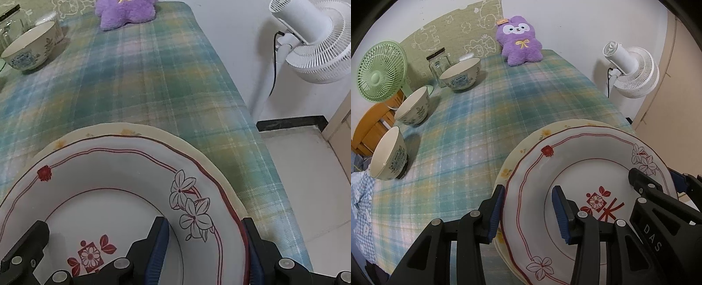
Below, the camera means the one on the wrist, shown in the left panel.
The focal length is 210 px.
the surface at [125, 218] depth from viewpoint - 13.0 cm
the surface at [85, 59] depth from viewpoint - 32.6 cm
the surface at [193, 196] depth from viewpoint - 11.1 cm
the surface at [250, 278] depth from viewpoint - 7.6 cm
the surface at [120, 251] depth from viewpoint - 11.7 cm
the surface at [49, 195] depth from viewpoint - 13.8 cm
